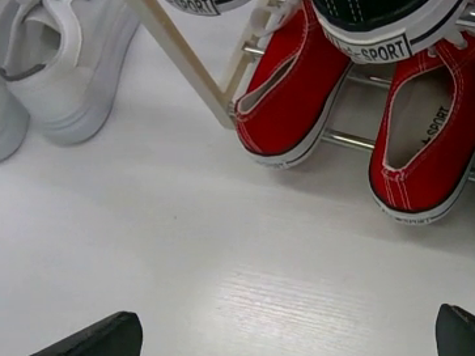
From the viewpoint of someone looking back toward the camera, is the white sneaker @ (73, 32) left of the red shoe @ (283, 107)? -> No
To place a cup beside the white sneaker on the side away from the red shoe, should it go left or right of the white sneaker in the image? -> Left
